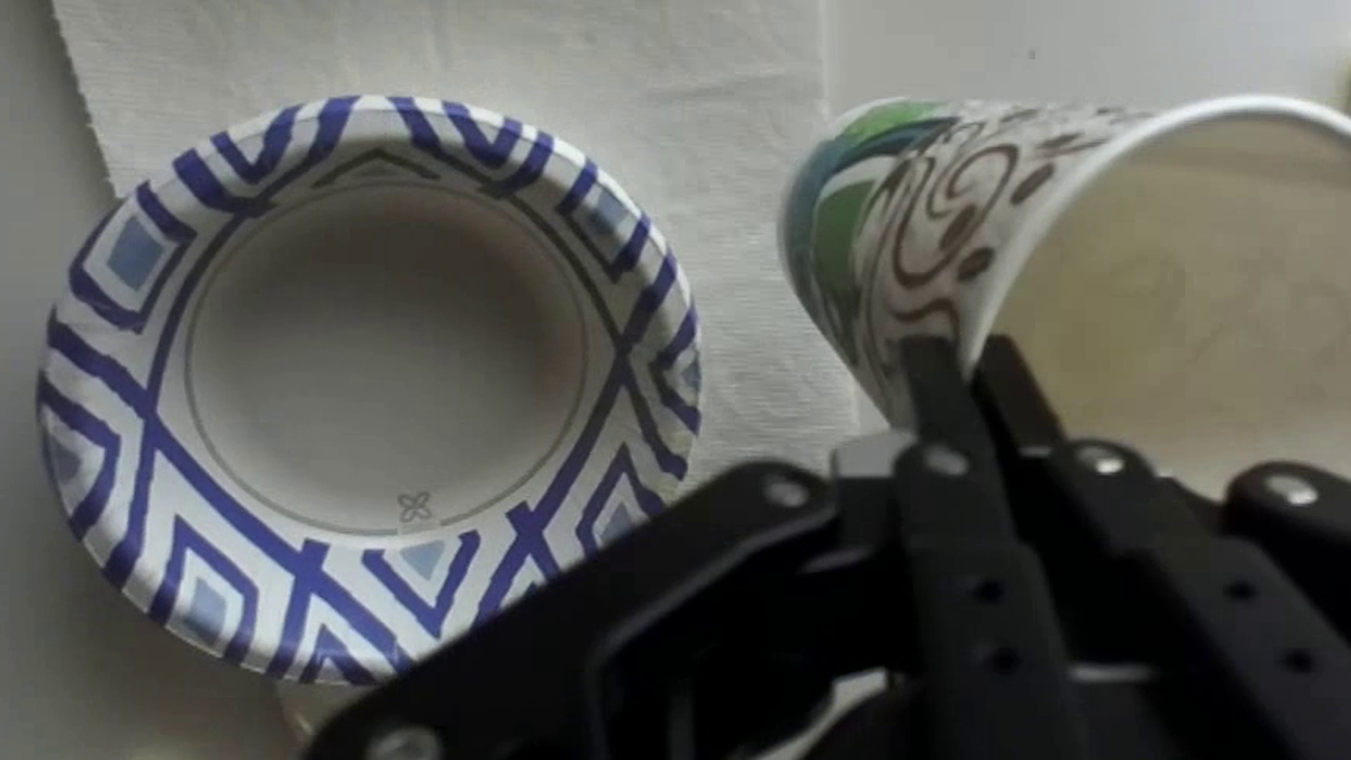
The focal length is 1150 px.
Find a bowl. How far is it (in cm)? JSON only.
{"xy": [369, 372], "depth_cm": 30.0}
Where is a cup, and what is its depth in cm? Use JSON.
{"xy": [1190, 247], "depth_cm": 20.5}
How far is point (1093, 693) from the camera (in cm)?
9.4
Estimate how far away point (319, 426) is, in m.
0.300
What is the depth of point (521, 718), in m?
0.089
